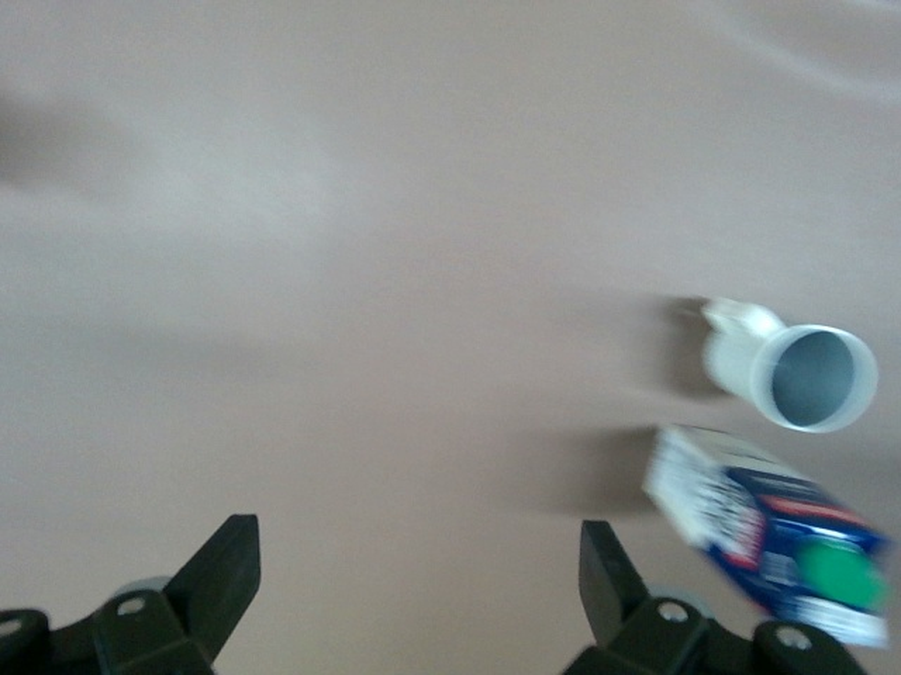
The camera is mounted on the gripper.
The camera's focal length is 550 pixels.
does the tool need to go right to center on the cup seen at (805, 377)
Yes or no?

Yes

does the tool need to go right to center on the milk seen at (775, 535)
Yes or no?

Yes

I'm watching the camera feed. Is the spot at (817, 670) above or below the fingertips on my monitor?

Below

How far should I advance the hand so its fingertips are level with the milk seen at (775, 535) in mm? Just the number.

169

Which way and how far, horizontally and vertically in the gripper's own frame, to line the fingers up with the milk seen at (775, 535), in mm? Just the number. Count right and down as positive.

210, 73

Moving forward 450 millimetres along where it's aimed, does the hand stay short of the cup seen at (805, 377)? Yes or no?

No

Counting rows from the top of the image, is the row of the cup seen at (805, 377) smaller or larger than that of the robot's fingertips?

Smaller

